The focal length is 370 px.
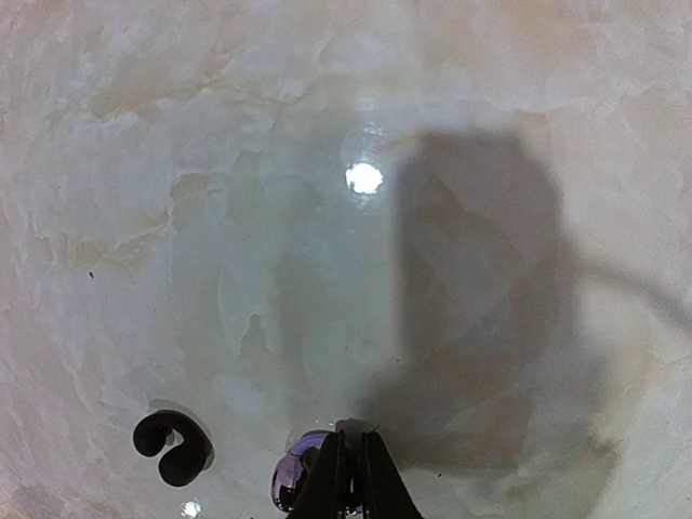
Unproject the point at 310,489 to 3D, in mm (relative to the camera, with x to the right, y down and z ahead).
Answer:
(-8, 48, 66)

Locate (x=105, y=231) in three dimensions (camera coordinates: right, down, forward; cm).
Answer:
(-7.9, -0.9, 10.3)

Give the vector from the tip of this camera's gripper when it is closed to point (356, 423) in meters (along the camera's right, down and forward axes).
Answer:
(0.001, -0.007, 0.003)

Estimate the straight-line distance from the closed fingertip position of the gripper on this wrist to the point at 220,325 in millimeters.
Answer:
50

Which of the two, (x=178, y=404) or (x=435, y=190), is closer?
(x=435, y=190)

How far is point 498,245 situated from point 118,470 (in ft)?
0.567

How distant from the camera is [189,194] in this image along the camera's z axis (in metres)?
0.095

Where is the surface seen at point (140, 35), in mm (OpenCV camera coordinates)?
(-67, -72, 91)

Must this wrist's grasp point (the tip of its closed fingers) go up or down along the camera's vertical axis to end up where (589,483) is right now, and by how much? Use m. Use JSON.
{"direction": "down", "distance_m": 0.020}

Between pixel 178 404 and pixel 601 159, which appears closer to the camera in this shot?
pixel 601 159

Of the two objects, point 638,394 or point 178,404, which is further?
point 178,404

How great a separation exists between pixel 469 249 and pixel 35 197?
0.157m

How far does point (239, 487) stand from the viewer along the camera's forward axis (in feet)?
0.356

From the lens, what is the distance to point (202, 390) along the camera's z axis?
10.4cm

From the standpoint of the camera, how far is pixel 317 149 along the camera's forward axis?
0.284 ft

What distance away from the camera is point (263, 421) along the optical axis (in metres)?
0.101

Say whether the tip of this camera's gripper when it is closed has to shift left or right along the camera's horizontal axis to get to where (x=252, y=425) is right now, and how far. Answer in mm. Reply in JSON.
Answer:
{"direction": "left", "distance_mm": 30}

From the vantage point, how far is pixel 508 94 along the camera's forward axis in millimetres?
76

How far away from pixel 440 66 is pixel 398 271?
0.167ft

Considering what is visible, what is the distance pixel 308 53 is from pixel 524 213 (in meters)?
0.066

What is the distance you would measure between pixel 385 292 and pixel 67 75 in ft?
0.452

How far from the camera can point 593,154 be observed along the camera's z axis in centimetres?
7.4

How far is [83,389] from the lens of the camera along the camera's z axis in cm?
11.8

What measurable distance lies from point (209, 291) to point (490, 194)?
7.8 centimetres

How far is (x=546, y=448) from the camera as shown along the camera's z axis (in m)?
0.087
